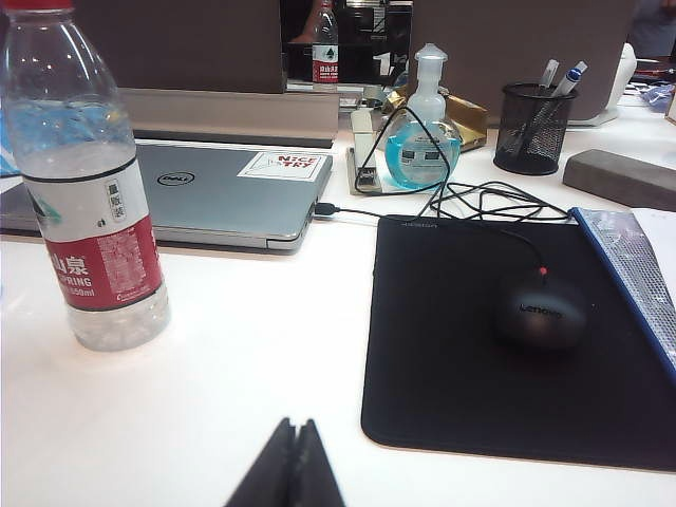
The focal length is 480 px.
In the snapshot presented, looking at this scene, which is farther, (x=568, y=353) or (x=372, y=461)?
(x=568, y=353)

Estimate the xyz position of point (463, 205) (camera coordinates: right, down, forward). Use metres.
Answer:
(0.133, -0.052, 0.538)

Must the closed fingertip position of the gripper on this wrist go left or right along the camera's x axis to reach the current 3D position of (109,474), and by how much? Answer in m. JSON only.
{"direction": "left", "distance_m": 0.112}

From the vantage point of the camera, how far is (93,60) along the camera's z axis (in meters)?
0.26

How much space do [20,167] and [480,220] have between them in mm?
393

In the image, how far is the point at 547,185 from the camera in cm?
59.2

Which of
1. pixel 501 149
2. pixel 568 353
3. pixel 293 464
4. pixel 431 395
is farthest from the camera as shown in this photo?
pixel 501 149

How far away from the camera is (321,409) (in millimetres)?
287

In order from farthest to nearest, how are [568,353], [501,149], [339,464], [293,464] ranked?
[501,149], [568,353], [339,464], [293,464]

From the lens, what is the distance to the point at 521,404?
287 mm

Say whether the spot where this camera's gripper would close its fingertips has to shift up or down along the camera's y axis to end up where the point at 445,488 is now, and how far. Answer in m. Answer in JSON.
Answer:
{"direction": "down", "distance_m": 0.082}

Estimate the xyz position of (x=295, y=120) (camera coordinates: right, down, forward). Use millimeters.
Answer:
(-78, -210, 770)

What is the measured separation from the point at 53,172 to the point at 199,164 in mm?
326

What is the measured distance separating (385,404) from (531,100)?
0.46 m

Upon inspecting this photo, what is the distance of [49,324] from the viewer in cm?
35.3

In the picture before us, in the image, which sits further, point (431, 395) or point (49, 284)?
point (49, 284)

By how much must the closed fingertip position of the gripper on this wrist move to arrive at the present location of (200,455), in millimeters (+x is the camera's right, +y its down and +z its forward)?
(-68, 72, 164)

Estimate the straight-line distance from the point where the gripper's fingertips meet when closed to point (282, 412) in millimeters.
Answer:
200

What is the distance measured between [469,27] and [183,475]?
2.274 ft

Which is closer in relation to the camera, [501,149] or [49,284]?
[49,284]

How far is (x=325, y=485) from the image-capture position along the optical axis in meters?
0.08

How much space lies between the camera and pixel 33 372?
0.31 m

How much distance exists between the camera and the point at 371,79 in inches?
72.19

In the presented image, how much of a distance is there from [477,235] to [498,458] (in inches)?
9.90

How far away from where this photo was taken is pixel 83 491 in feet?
0.79

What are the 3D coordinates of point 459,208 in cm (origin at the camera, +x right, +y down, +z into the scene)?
(12.8, -4.8, 53.0)

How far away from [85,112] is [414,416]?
0.25 metres
